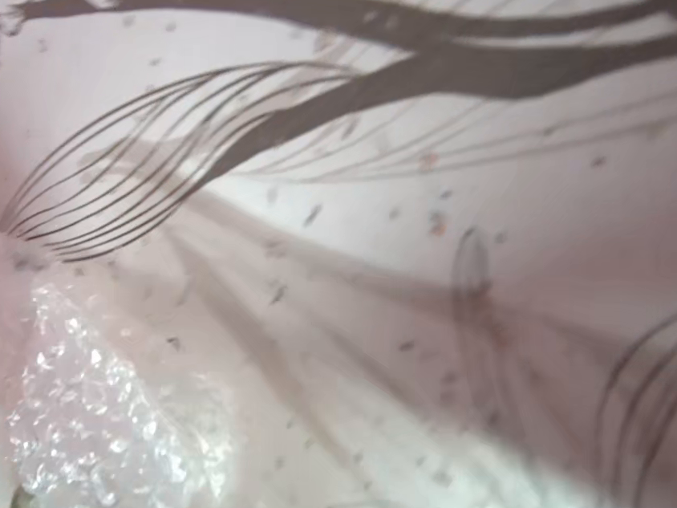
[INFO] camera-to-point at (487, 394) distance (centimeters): 10
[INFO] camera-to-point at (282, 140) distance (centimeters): 11
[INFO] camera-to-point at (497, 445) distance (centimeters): 10
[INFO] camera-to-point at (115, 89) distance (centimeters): 14
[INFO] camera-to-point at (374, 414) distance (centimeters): 12
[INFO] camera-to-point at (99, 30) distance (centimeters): 13
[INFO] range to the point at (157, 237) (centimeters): 14
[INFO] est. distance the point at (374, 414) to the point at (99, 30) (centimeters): 11
